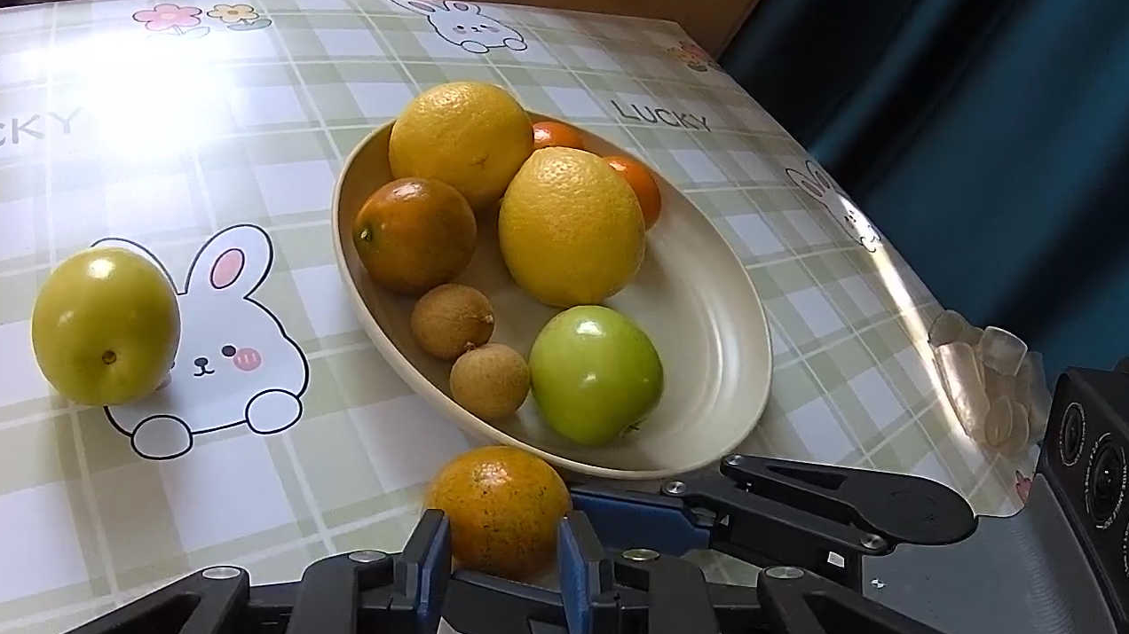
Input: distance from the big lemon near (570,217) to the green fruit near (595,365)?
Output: My estimate is 5.5 centimeters.
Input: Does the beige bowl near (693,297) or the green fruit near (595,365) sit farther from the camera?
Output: The beige bowl is farther.
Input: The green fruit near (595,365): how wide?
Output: My estimate is 4.2 centimeters.
